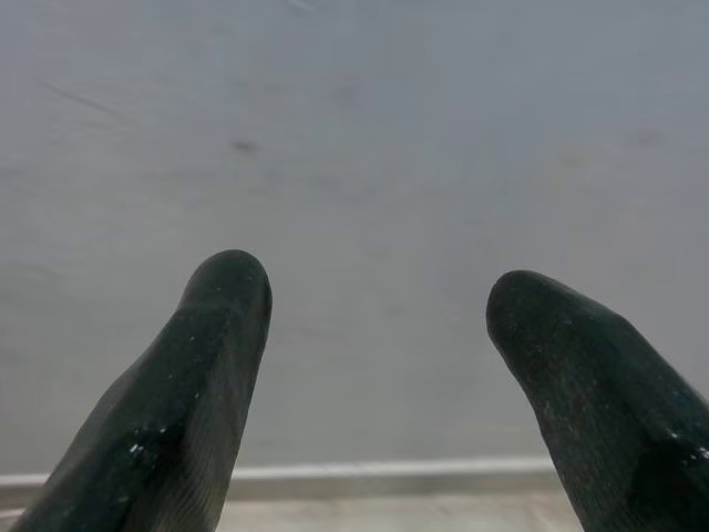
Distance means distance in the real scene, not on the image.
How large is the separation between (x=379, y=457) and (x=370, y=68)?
657 mm

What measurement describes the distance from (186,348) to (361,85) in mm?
392

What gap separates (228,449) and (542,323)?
0.198 ft

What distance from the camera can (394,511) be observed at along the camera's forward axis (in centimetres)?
84.6

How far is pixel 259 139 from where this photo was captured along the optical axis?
43.5 cm

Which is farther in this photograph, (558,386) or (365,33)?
(365,33)

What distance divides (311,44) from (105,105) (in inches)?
7.60

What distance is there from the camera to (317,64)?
15.60 inches

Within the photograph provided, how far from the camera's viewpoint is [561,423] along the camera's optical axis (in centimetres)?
7.5

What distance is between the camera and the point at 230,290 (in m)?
0.081

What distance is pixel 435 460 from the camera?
82.3 centimetres

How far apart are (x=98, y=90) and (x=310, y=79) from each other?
0.611 feet

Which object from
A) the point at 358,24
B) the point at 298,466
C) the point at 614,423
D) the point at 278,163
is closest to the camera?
the point at 614,423

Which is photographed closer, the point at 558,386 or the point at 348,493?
the point at 558,386

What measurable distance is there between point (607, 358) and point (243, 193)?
1.448 feet

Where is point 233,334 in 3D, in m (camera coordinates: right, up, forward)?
(-0.020, -0.010, 0.072)

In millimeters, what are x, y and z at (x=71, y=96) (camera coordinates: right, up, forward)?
(-253, 152, 392)

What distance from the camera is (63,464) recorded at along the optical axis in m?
0.057

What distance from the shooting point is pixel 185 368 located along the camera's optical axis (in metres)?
0.061

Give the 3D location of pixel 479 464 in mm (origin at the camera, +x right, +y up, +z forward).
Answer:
(223, -363, 830)

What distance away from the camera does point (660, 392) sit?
6.1 cm

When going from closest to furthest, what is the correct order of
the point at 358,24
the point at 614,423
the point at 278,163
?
the point at 614,423 < the point at 358,24 < the point at 278,163

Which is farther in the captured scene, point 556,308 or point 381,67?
point 381,67
